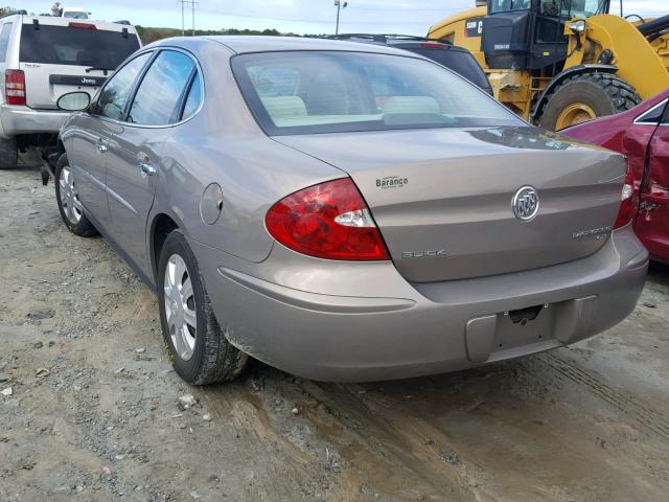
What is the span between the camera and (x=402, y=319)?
92.1 inches

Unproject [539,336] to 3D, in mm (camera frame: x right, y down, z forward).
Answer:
(811, 336, 2693)

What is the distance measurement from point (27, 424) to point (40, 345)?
0.84 metres

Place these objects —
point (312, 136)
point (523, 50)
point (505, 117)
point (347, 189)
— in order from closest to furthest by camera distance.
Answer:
1. point (347, 189)
2. point (312, 136)
3. point (505, 117)
4. point (523, 50)

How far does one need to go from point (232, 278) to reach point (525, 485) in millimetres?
1349

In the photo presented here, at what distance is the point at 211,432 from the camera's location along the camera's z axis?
2891 mm

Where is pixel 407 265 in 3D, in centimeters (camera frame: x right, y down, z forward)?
(26, 5, 242)

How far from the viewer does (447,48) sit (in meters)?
8.64

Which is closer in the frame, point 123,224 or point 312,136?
point 312,136

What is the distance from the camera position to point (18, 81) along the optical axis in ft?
27.1

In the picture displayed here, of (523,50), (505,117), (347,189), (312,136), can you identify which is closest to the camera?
(347,189)

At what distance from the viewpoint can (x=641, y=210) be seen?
486cm

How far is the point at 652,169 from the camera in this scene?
479 centimetres

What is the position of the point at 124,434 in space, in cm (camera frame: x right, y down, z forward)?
(-88, 77, 287)

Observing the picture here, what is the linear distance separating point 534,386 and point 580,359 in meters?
0.46

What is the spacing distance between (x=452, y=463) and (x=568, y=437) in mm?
573

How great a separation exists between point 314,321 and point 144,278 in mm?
1737

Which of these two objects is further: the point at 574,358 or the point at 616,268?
the point at 574,358

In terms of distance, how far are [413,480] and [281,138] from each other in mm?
1427

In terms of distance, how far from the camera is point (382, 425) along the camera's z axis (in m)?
2.97

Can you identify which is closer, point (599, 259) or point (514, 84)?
point (599, 259)

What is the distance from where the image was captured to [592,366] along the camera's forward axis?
3.58m

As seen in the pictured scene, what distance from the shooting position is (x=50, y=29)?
857 centimetres
